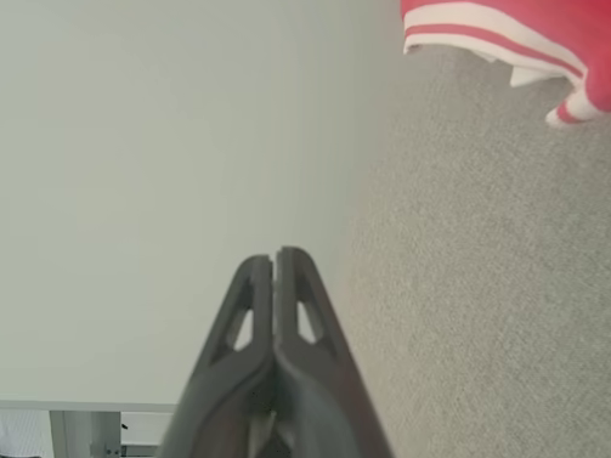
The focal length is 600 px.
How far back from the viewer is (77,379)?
97.3cm

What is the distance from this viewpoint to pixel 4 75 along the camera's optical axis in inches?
28.74

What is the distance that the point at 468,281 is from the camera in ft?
0.91

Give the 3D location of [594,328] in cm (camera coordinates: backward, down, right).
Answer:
(-20.0, 3.2, 9.3)

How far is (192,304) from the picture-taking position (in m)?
0.94

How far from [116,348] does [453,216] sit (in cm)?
80.0

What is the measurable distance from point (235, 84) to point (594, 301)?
2.092ft

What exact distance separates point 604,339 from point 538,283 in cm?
3.6

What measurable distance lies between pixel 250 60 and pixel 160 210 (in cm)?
25.3

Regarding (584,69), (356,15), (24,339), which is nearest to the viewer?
(584,69)

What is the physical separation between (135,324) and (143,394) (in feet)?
0.47

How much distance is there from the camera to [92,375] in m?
0.97

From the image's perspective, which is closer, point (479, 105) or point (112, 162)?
point (479, 105)

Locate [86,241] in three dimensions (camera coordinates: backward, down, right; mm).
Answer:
(-862, 18, -322)

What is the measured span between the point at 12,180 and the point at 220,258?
31.2 cm

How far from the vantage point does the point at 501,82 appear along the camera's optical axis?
0.26 metres

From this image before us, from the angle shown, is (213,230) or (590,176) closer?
(590,176)

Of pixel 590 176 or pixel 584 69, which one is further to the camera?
pixel 590 176

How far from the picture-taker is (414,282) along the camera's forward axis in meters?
0.34

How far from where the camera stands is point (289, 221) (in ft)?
2.90

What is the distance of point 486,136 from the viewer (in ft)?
0.89

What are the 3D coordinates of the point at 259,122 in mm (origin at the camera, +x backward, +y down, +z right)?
(-800, -144, -64)

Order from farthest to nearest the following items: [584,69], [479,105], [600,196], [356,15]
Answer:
[356,15]
[479,105]
[600,196]
[584,69]
